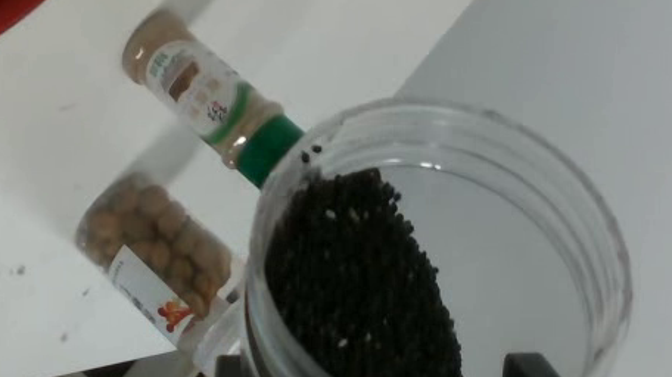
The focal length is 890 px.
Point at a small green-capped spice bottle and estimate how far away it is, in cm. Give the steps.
Pixel: (242, 124)
Edge pixels: (186, 121), (232, 67)
Size in pixels = √((232 − 186)² + (121 − 67)²) = 71 px
True size ≈ 3.3 cm
Distance from the camera = focal length × true size ÷ size in pixels = 890 × 3.3 ÷ 71 = 41.4 cm
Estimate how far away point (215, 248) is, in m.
0.513
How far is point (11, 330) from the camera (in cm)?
54.8
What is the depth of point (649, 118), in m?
0.889
